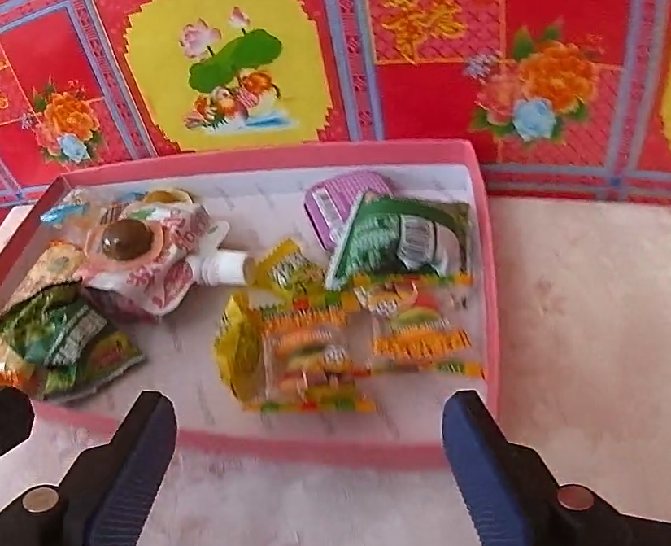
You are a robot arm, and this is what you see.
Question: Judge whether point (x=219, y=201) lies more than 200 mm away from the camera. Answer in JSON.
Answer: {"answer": true}

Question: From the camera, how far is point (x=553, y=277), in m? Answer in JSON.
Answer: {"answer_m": 0.231}

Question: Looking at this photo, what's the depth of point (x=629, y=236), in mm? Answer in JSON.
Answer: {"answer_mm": 238}

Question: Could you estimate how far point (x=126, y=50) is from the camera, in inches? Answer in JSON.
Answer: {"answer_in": 9.7}

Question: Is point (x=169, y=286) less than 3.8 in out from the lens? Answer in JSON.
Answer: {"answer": false}

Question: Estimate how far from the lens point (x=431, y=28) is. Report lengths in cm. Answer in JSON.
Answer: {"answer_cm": 21.6}

